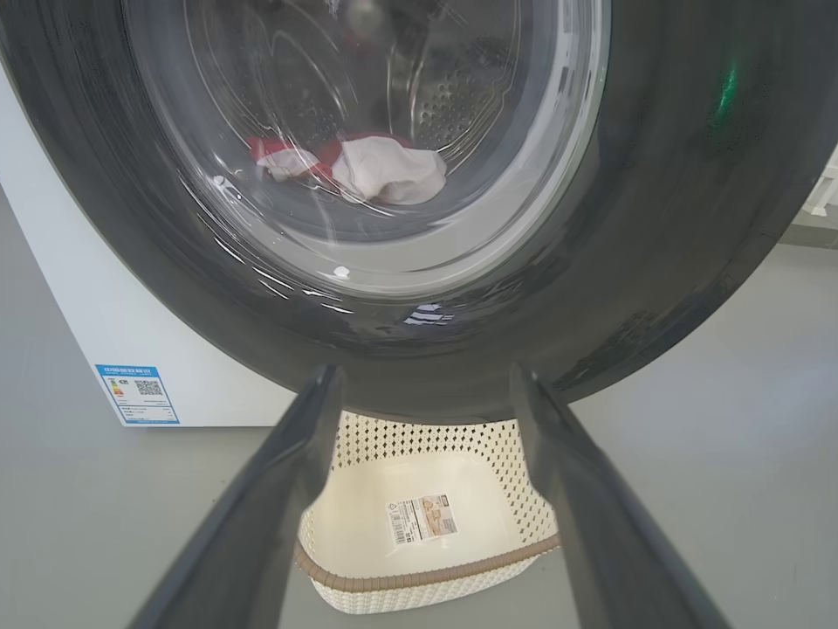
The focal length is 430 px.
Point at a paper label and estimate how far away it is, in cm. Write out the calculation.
Position in the image: (421, 518)
Opposite edges: (389, 525), (451, 513)
Size in pixels = sqrt((451 - 389)^2 + (525 - 513)^2) = 63 px
True size: about 8.2 cm
Depth = focal length * true size / size in pixels = 430 * 8.2 / 63 = 56.0 cm
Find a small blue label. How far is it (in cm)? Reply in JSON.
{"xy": [133, 383], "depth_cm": 51.2}
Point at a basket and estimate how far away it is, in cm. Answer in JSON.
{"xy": [424, 481], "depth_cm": 58.8}
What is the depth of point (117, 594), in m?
0.439
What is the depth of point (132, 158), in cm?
32.3
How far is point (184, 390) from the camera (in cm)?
52.9
